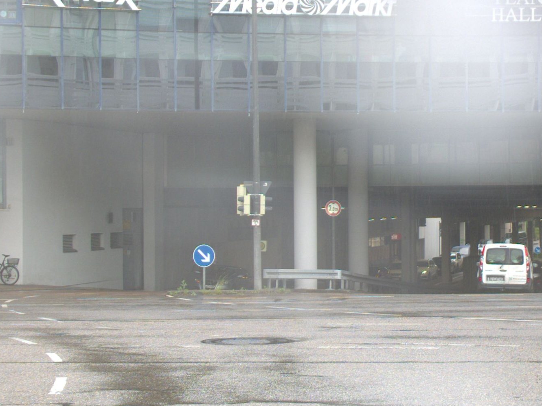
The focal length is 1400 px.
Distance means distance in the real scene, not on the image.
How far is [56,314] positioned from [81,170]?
2749cm

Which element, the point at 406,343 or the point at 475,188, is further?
the point at 475,188

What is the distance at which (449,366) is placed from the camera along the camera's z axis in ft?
48.1

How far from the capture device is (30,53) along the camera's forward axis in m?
43.1

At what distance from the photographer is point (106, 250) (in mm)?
53813

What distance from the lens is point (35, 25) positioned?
4301 cm

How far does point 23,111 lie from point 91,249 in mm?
8958

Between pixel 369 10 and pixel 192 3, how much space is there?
5724mm

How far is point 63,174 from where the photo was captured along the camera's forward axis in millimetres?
50398

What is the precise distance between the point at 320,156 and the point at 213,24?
6.47m

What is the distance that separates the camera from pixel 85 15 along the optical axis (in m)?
45.3

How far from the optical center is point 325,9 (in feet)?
148

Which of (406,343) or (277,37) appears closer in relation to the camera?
(406,343)

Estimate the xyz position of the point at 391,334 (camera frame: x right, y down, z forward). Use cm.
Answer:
(165, 178, 1903)

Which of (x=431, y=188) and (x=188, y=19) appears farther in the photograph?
(x=431, y=188)

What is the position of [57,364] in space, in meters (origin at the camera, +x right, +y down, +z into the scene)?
(-2.34, 1.76, 15.35)

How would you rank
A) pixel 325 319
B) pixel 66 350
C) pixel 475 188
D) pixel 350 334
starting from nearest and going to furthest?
pixel 66 350
pixel 350 334
pixel 325 319
pixel 475 188

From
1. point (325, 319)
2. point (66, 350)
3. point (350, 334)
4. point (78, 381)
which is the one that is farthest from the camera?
point (325, 319)

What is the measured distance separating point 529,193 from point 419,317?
4376 cm

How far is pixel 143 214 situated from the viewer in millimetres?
57434

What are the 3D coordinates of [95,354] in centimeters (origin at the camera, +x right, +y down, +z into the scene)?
(-205, 176, 1633)

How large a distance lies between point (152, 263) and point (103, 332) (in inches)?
1498

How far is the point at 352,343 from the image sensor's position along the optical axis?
1774 cm
